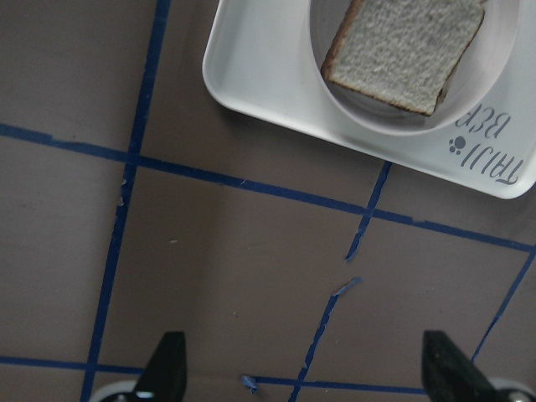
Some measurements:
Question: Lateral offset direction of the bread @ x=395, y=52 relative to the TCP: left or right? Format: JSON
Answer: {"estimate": "right"}

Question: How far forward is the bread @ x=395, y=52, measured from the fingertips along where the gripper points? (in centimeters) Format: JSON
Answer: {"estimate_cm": 18.5}

